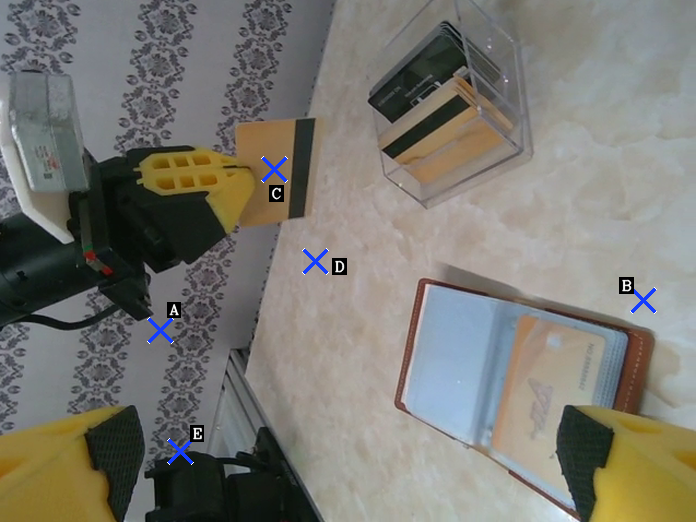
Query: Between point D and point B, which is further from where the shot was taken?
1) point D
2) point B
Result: 1
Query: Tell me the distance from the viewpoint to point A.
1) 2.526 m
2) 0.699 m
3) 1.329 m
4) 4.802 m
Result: 2
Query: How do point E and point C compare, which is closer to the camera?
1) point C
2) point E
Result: 1
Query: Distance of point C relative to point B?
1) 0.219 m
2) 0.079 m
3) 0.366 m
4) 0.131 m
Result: 1
